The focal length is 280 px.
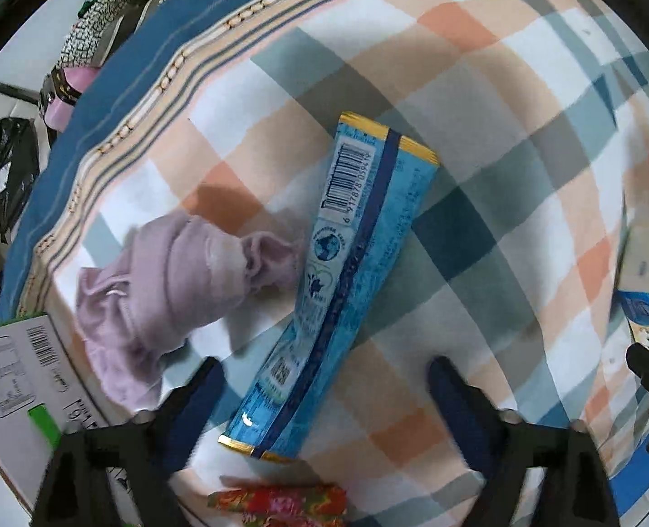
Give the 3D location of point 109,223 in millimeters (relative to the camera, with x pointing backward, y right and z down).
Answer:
(-111, -110, -23)

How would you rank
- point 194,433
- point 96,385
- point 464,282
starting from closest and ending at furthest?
1. point 194,433
2. point 464,282
3. point 96,385

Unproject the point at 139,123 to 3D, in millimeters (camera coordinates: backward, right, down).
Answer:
(-106, -94, -73)

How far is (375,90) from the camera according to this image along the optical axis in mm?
91

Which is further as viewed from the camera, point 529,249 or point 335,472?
point 335,472

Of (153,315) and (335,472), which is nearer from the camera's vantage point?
(153,315)

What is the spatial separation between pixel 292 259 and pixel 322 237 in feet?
0.050

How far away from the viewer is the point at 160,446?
0.055 metres

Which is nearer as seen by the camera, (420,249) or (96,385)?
(420,249)

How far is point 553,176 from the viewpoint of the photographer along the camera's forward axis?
84mm

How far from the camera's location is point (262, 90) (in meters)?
0.097

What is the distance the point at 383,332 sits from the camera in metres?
0.102

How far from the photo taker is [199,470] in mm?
120

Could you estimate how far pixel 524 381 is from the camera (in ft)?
0.323

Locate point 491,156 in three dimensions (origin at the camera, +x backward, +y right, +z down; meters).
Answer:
(-0.087, 0.063, -0.042)

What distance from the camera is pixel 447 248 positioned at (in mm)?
96

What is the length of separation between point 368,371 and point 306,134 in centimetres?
9.5

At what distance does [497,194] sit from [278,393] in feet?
0.386

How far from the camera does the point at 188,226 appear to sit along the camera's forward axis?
8.8 cm

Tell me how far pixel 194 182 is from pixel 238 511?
0.581 ft

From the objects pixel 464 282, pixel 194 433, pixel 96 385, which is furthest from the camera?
pixel 96 385

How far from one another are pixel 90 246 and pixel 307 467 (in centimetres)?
16.6

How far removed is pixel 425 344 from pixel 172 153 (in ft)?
0.443
